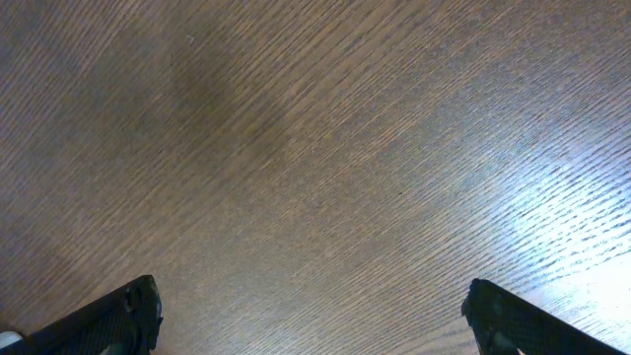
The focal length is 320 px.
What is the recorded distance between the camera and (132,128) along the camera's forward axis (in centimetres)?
18.5

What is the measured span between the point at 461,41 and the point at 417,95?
3.3cm

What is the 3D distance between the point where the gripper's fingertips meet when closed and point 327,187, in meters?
0.094

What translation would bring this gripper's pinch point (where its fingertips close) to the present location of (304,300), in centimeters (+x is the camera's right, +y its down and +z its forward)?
(-0.5, 4.4, 10.9)

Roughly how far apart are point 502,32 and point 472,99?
3.4cm

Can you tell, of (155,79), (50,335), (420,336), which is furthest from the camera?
(420,336)

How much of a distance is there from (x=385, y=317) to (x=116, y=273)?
0.179 metres

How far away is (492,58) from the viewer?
0.159 meters

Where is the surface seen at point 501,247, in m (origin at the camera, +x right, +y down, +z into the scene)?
(0.109, 0.041, 0.183)

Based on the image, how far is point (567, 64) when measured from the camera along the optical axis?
0.156m

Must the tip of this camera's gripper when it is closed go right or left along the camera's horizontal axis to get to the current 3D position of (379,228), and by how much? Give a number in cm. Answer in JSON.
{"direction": "right", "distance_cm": 3.9}

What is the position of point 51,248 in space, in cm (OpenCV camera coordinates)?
(-17.5, 4.8, 21.2)

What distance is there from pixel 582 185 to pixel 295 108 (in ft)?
0.525

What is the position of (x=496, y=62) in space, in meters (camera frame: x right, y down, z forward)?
(0.092, -0.057, 0.159)

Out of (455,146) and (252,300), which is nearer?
(455,146)

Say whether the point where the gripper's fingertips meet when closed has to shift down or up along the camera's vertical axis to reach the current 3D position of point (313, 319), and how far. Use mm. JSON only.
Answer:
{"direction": "down", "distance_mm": 58}

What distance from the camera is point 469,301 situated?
0.309ft

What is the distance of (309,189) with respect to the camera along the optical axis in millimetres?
185

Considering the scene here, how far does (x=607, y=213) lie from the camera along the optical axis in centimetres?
17.2

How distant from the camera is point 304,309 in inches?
8.07

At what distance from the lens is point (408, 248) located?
7.42 inches

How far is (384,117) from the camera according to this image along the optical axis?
0.561 feet

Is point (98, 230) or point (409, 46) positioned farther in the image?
point (98, 230)

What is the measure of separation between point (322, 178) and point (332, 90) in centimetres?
4.9

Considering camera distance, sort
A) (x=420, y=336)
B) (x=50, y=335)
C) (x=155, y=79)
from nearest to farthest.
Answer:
(x=50, y=335) < (x=155, y=79) < (x=420, y=336)

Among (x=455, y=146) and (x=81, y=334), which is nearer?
(x=81, y=334)

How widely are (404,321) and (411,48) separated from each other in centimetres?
16.1
